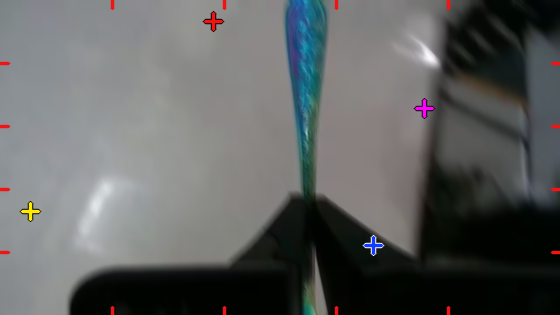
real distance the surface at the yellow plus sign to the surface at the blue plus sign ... 30.1 centimetres
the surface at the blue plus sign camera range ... 6.7 centimetres
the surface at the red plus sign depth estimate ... 32.7 centimetres
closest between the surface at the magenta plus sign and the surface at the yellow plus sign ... the surface at the yellow plus sign
